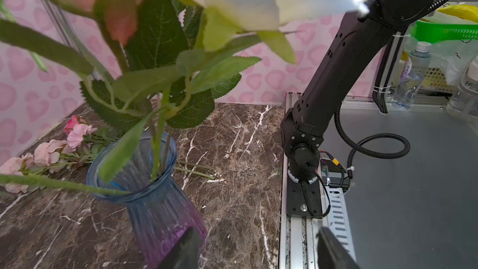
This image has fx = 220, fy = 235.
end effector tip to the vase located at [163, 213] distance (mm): 238
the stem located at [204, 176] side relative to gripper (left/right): left
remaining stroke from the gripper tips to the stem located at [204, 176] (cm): 33
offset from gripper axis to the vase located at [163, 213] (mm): left by 123, down by 150
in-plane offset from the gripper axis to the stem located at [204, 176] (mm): left by 123, down by 266
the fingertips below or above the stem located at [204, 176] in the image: below
